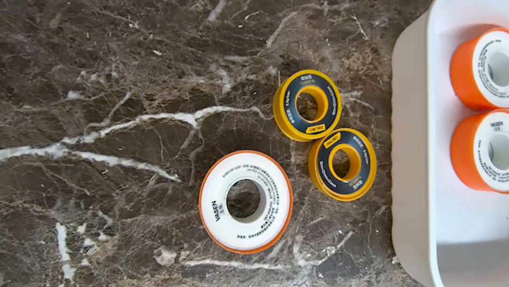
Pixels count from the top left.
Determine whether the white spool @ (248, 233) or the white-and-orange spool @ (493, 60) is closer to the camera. The white spool.
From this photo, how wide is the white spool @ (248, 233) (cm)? 7.0 centimetres.
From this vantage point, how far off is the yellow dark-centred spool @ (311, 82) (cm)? 26.5 centimetres.
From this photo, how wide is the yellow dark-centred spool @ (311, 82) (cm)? 5.9 centimetres.
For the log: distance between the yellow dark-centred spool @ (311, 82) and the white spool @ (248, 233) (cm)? 12.4 centimetres.
